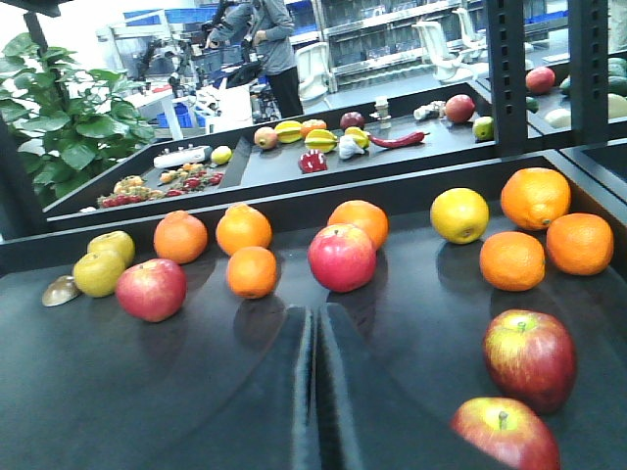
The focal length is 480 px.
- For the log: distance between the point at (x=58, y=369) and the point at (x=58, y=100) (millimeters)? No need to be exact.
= 2143
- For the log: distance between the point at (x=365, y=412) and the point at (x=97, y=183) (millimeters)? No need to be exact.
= 1504
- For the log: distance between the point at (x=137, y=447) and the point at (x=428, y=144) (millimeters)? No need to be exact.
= 1007
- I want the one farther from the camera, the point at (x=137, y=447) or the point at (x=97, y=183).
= point at (x=97, y=183)
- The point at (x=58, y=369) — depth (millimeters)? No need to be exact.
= 662
